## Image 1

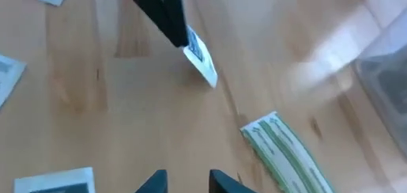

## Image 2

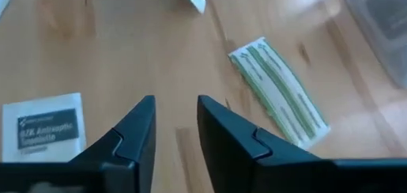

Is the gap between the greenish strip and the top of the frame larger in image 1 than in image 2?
yes
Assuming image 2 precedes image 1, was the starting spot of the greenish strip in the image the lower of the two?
no
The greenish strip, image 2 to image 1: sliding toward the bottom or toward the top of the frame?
toward the bottom
